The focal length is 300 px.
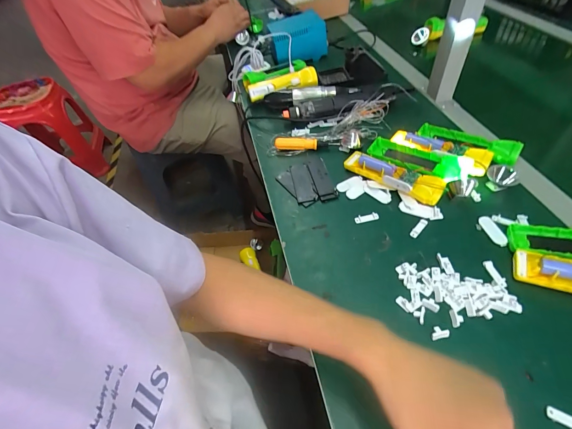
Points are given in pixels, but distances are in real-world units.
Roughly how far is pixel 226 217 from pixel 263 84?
0.963 m

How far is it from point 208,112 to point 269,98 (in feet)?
1.222

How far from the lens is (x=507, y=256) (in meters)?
0.404

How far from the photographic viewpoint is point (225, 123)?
96.6cm

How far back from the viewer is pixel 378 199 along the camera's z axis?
0.489 m

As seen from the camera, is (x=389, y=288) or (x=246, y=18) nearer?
(x=389, y=288)

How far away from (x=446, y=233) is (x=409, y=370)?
0.902 ft

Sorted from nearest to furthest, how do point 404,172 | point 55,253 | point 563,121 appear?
point 55,253
point 404,172
point 563,121

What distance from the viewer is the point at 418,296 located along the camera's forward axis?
376 mm

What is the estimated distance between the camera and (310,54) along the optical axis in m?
0.837

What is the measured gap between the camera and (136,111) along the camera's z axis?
93.4cm

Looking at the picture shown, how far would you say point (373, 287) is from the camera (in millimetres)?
397

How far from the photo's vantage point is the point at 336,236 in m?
0.452

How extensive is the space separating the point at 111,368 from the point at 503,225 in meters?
0.502

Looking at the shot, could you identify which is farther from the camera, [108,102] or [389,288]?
[108,102]

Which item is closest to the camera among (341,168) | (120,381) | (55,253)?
(55,253)

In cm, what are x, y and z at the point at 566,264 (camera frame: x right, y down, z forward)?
(34.0, 6.1, 36.0)

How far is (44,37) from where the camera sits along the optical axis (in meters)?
0.782

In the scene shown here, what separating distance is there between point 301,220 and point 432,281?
0.206m

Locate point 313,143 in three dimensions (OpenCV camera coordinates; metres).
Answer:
(0.054, -0.138, 0.581)

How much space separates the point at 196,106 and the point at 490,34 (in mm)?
1096

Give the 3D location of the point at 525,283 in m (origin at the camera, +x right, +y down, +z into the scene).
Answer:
(0.302, 0.086, 0.375)

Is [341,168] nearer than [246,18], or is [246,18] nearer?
[341,168]
